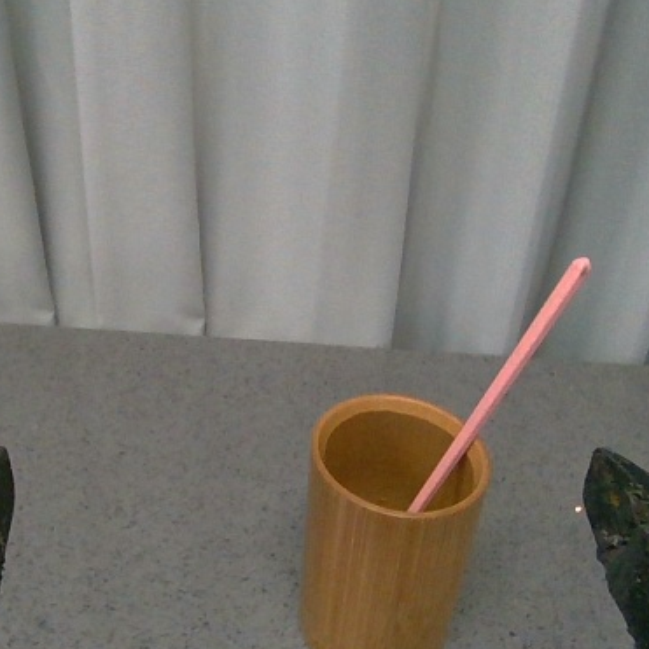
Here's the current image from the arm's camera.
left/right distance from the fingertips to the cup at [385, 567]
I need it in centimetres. Approximately 6.2 centimetres right.
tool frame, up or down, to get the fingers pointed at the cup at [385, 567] It's down.
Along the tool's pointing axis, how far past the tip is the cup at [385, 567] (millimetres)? Roughly 136 millimetres.
